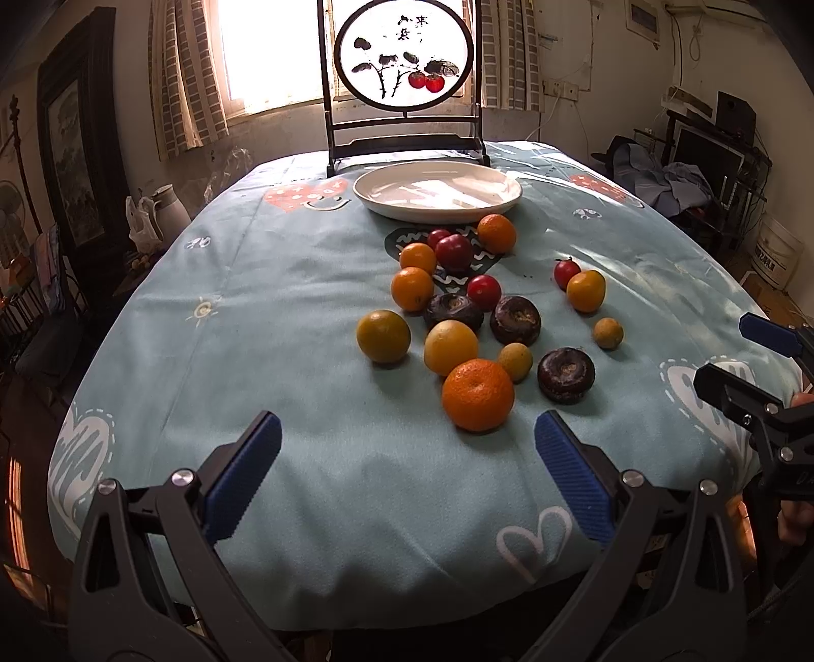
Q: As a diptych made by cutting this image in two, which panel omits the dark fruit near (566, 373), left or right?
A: Left
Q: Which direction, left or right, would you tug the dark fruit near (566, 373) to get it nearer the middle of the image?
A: Left
